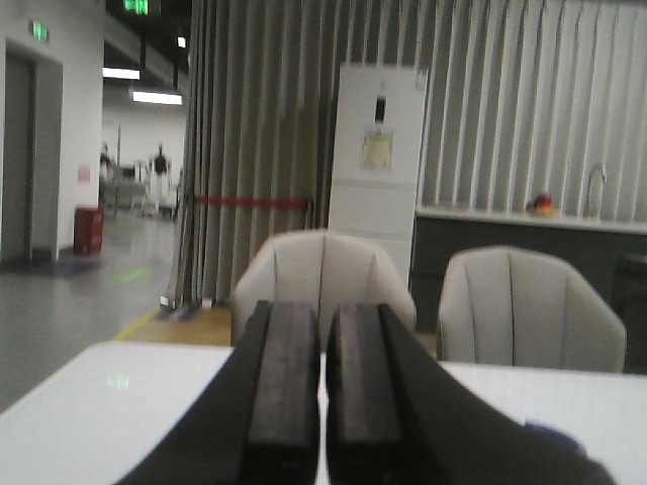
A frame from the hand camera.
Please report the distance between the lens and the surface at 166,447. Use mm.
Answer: 65 millimetres
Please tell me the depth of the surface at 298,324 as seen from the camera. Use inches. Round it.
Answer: 4 inches
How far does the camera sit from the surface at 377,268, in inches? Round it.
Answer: 53 inches
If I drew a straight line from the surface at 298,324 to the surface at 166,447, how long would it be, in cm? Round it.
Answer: 4 centimetres
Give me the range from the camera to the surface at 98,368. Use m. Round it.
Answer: 0.71 metres
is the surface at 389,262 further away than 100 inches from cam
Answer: nope
